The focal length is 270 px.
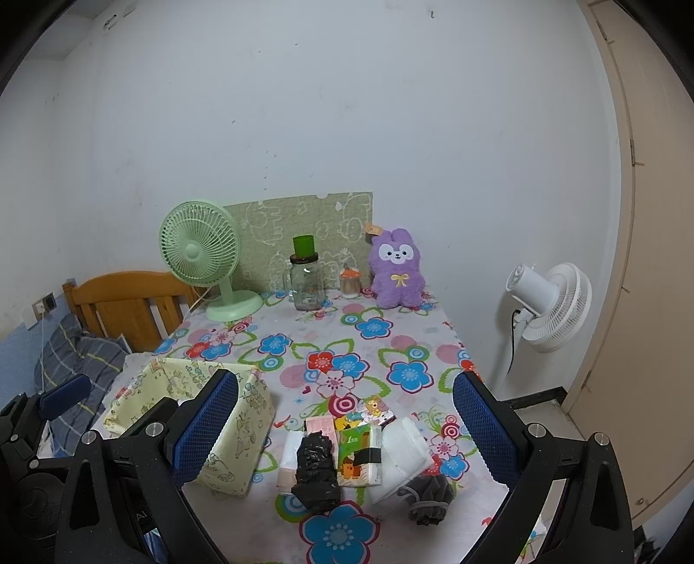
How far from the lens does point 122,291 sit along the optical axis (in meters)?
0.796

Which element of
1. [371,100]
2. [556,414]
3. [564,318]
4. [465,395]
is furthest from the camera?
[556,414]

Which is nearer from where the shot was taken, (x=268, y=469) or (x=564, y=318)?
(x=268, y=469)

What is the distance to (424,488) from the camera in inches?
8.60

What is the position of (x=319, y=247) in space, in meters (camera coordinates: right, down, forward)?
(-0.073, -0.145, 0.773)

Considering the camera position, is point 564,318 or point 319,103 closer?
point 564,318

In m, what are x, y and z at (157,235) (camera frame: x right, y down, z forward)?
(-0.651, -0.215, 0.746)

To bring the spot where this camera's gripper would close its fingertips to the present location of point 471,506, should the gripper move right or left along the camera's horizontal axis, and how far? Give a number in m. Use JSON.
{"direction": "right", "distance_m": 0.145}

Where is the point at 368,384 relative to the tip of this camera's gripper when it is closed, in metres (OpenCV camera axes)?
(0.039, 0.109, 0.301)

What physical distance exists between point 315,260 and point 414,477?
1.737 ft

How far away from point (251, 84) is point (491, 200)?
31.42 inches

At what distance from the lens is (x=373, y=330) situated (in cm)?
58.4

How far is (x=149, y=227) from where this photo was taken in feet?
2.402

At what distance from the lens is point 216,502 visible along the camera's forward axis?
0.747ft

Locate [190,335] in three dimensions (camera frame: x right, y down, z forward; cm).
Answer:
(-39.8, 9.9, 60.1)

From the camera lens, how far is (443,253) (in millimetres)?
767

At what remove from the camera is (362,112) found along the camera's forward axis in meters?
0.604

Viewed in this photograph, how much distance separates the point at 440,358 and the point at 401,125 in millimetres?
607

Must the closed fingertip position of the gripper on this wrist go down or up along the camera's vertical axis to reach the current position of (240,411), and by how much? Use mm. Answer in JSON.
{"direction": "down", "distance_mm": 94}

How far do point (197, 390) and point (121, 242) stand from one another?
2.702 ft

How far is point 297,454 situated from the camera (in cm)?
28.1

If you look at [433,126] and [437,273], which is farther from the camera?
[437,273]

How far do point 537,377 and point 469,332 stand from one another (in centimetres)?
54.8

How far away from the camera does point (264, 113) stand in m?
0.601

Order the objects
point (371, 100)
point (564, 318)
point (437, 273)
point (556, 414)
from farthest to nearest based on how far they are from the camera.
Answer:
point (556, 414), point (437, 273), point (371, 100), point (564, 318)

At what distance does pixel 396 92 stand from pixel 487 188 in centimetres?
38.9

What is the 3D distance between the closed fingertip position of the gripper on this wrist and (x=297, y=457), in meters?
0.227
